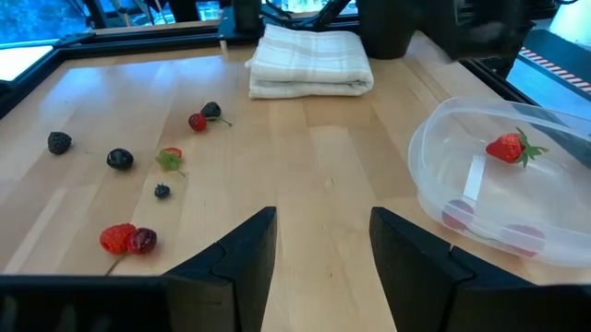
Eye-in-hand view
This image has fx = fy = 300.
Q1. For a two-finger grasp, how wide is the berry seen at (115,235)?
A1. 2.1 cm

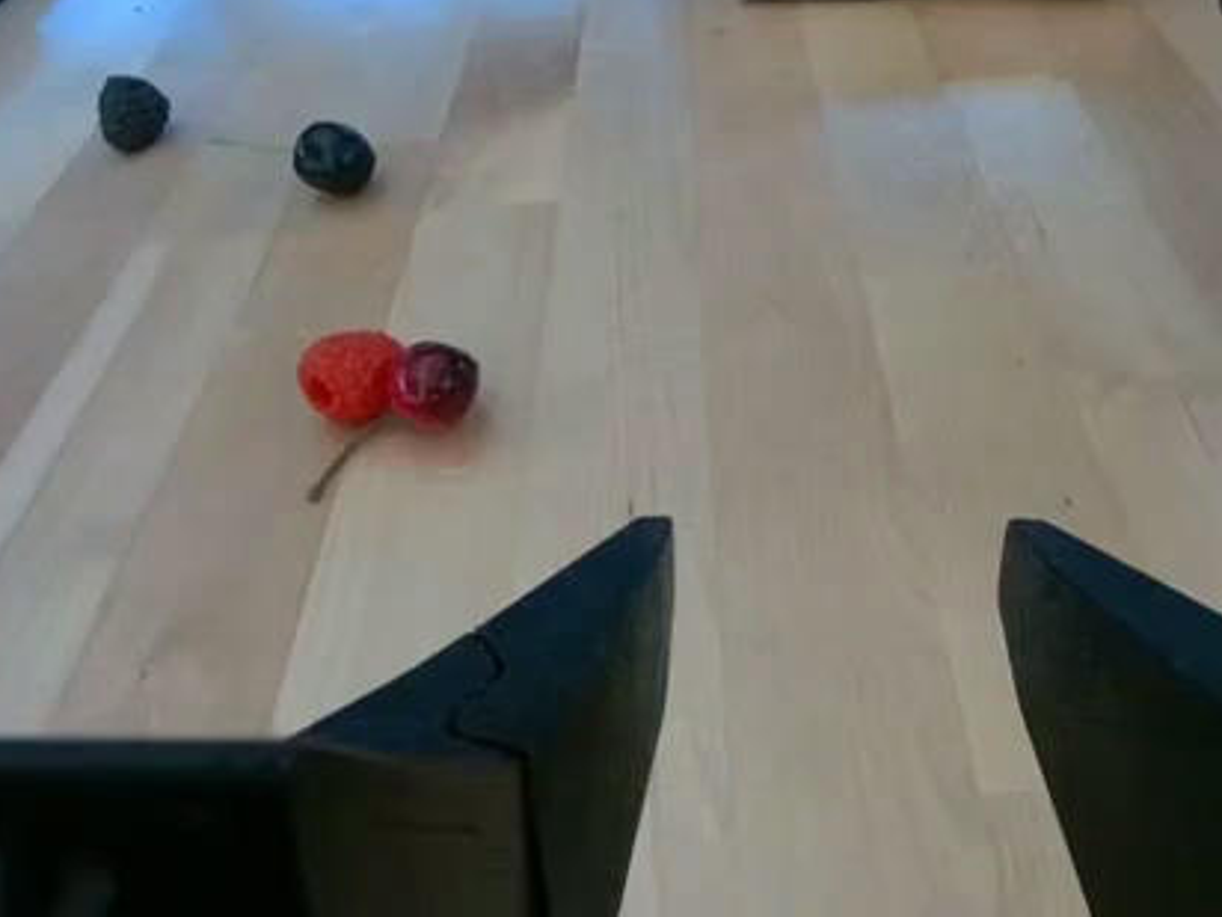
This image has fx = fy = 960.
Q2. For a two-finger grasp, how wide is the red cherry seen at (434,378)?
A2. 2.0 cm

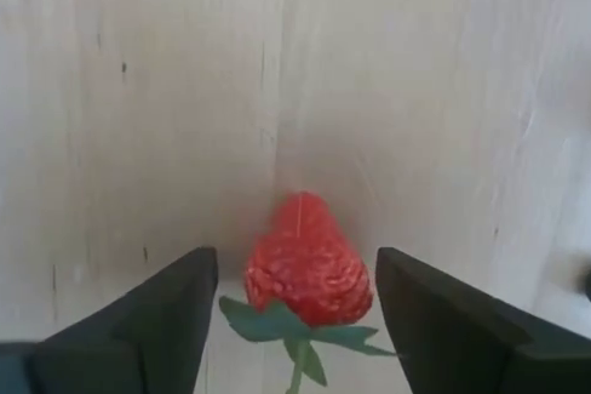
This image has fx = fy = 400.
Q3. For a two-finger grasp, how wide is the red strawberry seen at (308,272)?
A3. 2.7 cm

